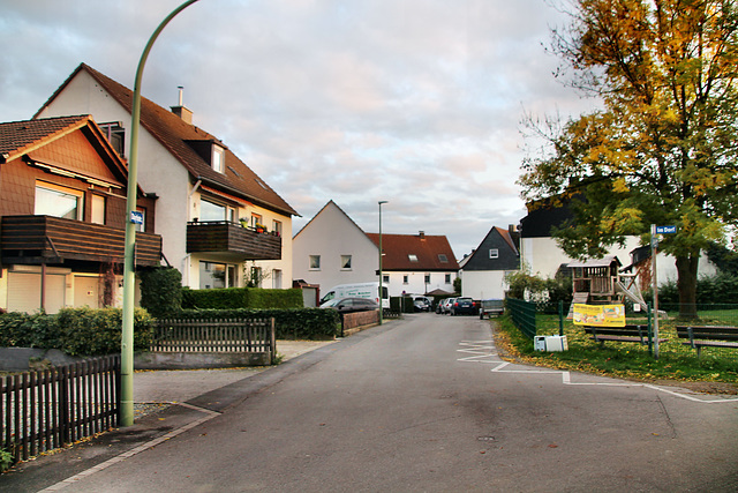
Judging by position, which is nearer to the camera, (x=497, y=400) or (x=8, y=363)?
(x=497, y=400)

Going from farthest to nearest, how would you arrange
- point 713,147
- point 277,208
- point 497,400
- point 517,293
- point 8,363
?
point 517,293 > point 277,208 > point 713,147 > point 8,363 > point 497,400

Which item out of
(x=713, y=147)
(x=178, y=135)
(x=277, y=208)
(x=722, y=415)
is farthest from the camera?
(x=277, y=208)

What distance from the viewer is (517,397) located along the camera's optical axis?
972 centimetres

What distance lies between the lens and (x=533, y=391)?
10.2 metres

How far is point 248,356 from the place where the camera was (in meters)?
14.6

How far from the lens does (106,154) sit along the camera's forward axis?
2134 centimetres

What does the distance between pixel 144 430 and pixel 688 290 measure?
23.7 meters

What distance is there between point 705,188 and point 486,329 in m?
11.4

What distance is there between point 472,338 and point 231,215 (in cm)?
1380

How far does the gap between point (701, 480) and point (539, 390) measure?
510 centimetres

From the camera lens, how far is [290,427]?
808 cm

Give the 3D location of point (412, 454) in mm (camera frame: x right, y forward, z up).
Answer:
(480, 6520, -2305)

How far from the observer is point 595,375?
1211cm

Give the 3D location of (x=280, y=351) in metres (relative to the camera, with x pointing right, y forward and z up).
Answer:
(-2.69, 17.91, -3.20)

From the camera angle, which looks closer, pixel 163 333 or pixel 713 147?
pixel 163 333

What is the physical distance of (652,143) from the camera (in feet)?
73.6

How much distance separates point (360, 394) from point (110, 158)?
15599mm

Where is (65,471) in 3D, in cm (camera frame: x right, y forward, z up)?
(-326, 630, -241)

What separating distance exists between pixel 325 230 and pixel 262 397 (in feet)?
133

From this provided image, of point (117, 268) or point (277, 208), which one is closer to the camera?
point (117, 268)

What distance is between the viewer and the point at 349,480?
567 centimetres

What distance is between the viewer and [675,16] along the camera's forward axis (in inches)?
883
